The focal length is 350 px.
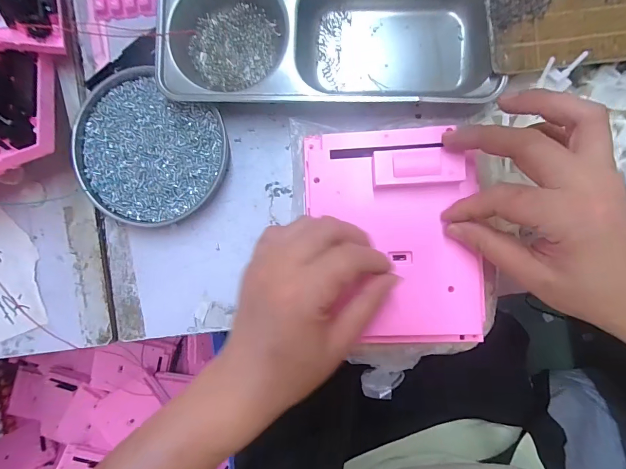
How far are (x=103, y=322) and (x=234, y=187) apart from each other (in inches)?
6.95

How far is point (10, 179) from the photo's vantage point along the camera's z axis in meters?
0.333

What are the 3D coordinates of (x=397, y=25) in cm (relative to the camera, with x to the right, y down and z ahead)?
(7.7, -18.9, 31.9)

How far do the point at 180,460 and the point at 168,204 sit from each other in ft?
0.668

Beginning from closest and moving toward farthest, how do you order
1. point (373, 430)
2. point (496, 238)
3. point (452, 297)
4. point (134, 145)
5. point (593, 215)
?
point (593, 215) < point (496, 238) < point (452, 297) < point (134, 145) < point (373, 430)

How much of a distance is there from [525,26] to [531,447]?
0.379m

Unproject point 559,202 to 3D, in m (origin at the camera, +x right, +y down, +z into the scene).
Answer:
(0.130, -0.017, 0.187)

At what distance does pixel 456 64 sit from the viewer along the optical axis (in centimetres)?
31.1

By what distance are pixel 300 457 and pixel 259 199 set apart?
257 mm

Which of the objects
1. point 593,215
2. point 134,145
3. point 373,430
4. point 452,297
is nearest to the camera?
point 593,215

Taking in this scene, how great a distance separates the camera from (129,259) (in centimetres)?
33.8

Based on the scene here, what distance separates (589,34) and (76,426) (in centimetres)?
103.2

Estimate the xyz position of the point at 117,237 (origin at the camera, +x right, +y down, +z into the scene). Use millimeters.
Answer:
(-187, 3, 338)

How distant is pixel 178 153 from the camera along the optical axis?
32.0 centimetres

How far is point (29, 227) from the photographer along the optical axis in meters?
0.336

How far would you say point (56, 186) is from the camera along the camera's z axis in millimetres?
332

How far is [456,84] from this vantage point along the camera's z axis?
309 millimetres

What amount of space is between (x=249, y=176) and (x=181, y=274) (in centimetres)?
11.2

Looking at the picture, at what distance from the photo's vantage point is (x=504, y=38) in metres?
0.267

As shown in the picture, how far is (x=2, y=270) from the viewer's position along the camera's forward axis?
1.116 ft

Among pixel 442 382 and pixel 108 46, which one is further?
pixel 442 382

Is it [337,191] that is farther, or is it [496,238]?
[337,191]

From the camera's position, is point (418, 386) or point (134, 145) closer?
point (134, 145)
